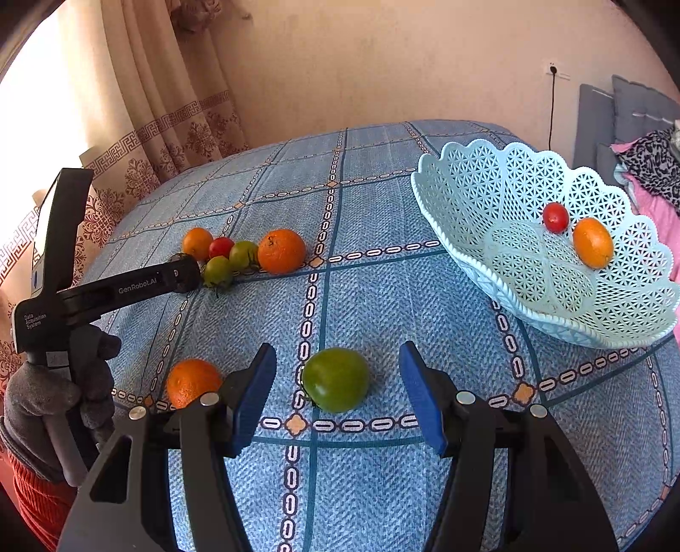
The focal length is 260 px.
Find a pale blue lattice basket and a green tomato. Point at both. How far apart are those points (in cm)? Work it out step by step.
Pale blue lattice basket: at (468, 183), depth ~ 19.4 cm
Green tomato: at (336, 379), depth ~ 11.8 cm
Offset in the image plane ~ 17.3 cm
Depth offset = 19.4 - 11.8 = 7.6 cm
Total distance = sqrt(offset in the image plane**2 + depth offset**2) = sqrt(17.3**2 + 7.6**2) = 18.9 cm
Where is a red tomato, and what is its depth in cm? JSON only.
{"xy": [556, 218], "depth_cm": 15.8}
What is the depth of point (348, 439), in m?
0.12
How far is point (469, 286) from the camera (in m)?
0.16
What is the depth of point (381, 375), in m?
0.14
